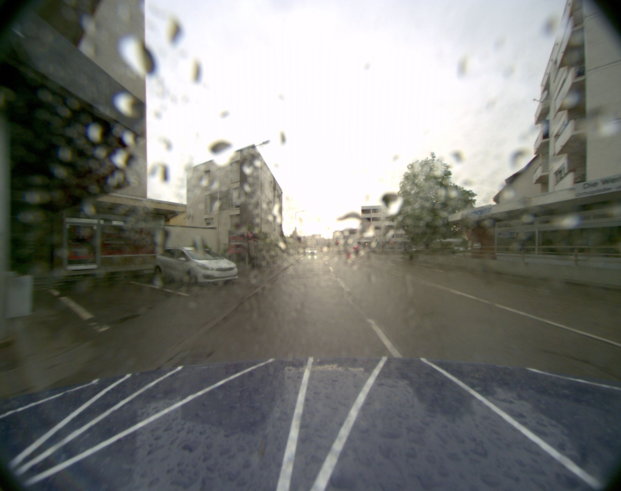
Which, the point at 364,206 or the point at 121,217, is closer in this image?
the point at 121,217

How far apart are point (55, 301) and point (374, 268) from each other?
15.0m

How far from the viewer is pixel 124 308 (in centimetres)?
565

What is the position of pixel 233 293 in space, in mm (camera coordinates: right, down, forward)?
(-2760, 1604, 7684)

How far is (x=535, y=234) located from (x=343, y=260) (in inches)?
598

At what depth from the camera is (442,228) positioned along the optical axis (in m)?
26.8

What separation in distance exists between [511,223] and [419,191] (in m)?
14.7

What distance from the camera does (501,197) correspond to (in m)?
24.4

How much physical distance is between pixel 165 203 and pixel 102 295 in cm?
544

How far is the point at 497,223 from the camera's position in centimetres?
1556

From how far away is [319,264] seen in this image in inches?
797

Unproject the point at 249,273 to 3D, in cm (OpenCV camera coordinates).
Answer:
(-368, 152, 1295)

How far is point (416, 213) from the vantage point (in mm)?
24692

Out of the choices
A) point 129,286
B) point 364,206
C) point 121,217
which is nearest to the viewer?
point 129,286

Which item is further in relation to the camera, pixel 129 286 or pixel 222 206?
pixel 222 206

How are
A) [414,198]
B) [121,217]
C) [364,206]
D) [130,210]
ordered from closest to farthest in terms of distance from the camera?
1. [130,210]
2. [121,217]
3. [414,198]
4. [364,206]

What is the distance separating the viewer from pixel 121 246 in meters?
11.5

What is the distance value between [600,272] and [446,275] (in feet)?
17.3

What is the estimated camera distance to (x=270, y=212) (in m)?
29.6

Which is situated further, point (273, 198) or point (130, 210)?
point (273, 198)

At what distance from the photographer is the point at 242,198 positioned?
74.4 ft

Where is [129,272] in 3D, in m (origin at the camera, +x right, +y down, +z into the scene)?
(-8.48, 1.14, 10.14)

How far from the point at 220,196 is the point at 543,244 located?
89.5 ft
